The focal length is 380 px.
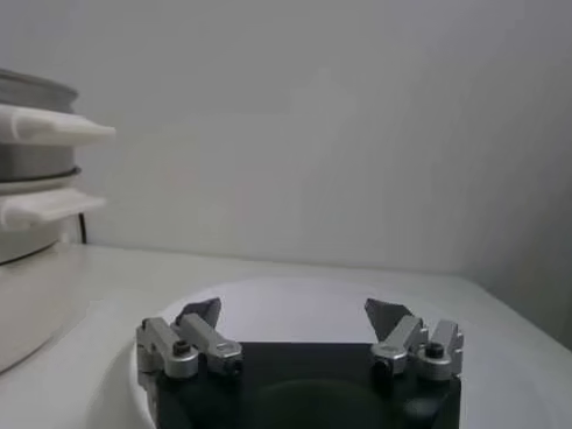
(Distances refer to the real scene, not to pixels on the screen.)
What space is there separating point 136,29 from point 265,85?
20.7cm

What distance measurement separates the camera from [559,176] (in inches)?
22.92

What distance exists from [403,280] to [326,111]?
280 mm

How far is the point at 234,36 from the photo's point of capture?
55.3 cm

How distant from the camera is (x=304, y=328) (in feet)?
1.312

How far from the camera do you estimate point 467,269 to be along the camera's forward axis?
0.618 m

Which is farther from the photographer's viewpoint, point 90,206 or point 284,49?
point 284,49

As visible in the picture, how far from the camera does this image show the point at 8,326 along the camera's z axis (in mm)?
272

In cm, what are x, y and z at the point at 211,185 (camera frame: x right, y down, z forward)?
(-11.7, -4.5, 59.4)

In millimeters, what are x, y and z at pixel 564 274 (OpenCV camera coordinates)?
(446, 96, 616)

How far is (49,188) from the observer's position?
0.947ft

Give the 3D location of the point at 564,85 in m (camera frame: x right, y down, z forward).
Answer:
(0.400, -0.185, 0.554)

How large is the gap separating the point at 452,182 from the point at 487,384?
34.8 centimetres

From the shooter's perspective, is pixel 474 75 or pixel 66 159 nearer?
pixel 66 159

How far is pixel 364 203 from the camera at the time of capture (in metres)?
0.596

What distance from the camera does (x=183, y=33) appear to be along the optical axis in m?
0.556

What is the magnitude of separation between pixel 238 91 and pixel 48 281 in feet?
1.225

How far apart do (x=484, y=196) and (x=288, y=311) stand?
373mm

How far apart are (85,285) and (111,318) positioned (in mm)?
103

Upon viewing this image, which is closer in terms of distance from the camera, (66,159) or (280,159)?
(66,159)

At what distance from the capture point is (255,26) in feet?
1.804
